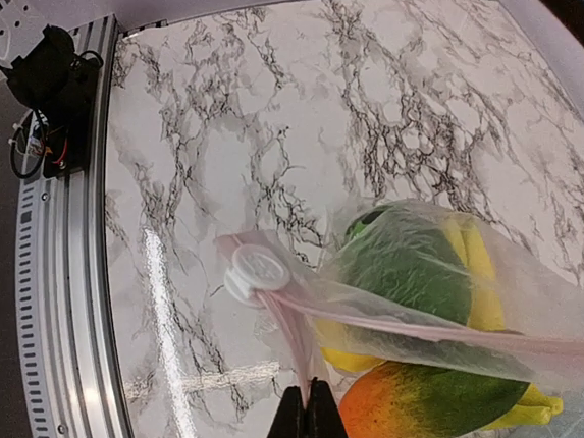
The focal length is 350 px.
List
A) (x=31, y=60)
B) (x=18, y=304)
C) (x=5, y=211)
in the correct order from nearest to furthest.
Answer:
(x=31, y=60) → (x=18, y=304) → (x=5, y=211)

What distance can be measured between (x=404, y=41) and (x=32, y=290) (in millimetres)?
595

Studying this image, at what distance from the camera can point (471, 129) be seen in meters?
0.401

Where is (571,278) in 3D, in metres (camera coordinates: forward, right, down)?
(0.332, 0.341, 0.072)

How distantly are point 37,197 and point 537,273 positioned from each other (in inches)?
24.27

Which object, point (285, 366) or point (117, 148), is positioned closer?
point (285, 366)

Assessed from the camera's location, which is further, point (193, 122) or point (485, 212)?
point (193, 122)

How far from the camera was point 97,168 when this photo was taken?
37.9cm

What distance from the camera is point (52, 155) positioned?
0.367 metres

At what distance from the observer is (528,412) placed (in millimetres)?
147

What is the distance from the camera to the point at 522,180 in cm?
37.7

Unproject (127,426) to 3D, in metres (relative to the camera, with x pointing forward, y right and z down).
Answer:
(0.281, -0.164, 0.205)

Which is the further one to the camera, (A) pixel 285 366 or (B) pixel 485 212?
(B) pixel 485 212

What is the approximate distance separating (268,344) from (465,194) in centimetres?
27.0

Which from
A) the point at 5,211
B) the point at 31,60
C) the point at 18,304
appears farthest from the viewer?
the point at 5,211

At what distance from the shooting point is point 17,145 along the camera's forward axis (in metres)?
0.394

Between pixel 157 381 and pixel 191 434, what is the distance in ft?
0.200

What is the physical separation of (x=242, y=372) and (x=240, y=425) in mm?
52

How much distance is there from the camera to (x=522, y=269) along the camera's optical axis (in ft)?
1.104

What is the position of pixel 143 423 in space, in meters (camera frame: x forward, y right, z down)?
(0.283, -0.146, 0.199)

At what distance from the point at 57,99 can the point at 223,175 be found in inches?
9.17

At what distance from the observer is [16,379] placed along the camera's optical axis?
0.947 feet

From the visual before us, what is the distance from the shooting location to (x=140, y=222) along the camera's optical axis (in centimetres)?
35.7
